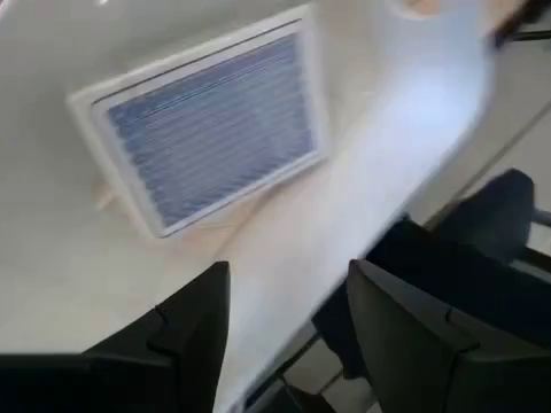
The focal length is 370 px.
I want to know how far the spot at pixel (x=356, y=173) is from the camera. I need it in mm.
165
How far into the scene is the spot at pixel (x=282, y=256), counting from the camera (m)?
0.169
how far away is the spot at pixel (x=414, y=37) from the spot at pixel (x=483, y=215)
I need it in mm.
1110
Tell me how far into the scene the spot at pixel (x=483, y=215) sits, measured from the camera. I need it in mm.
1105
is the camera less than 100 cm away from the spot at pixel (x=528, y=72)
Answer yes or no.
no
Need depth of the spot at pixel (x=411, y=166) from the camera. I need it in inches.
6.0
